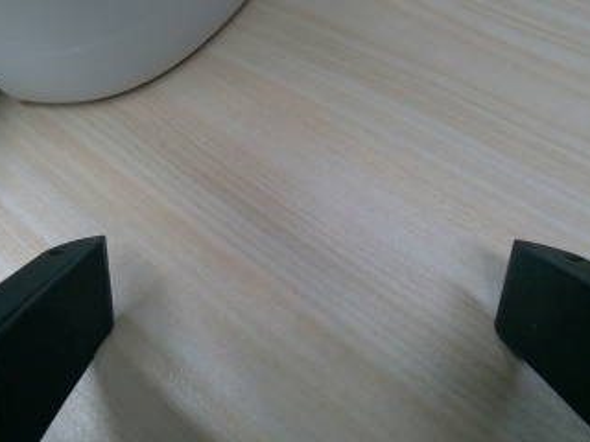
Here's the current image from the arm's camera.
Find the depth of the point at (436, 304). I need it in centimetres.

10.2 cm

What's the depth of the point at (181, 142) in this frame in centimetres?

11.8 cm

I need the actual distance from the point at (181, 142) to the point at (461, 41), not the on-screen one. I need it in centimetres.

10.6 cm

